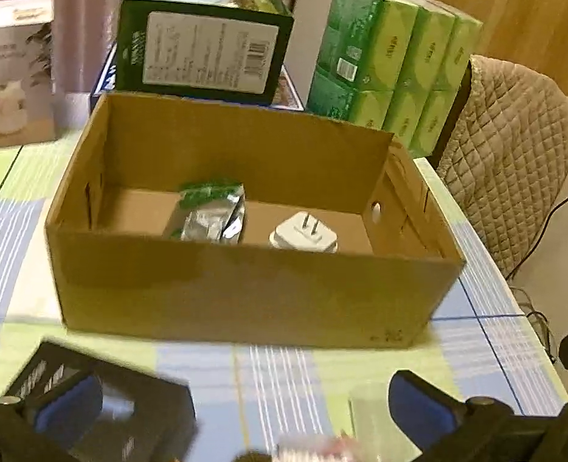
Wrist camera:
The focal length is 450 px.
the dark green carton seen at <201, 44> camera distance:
48.7 cm.
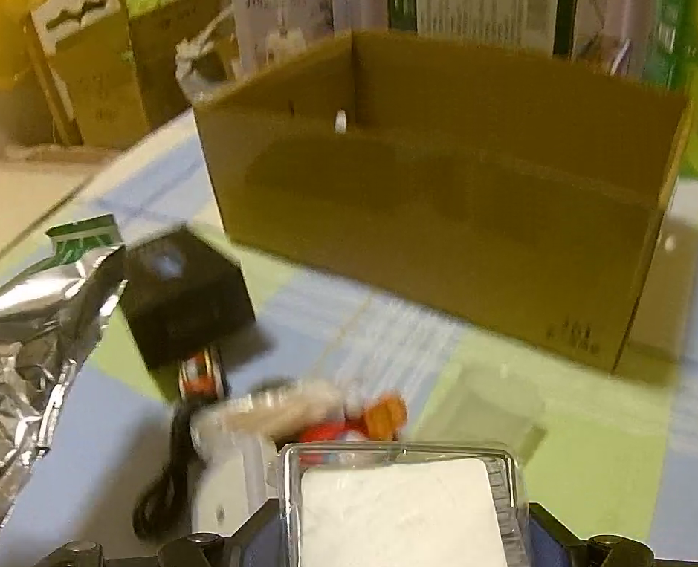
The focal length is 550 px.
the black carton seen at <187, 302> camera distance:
32.4 cm.
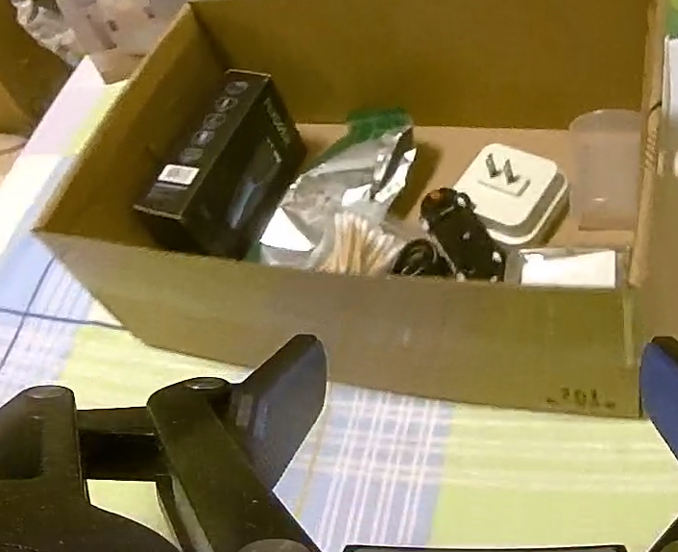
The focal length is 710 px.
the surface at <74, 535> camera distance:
6.4 cm.
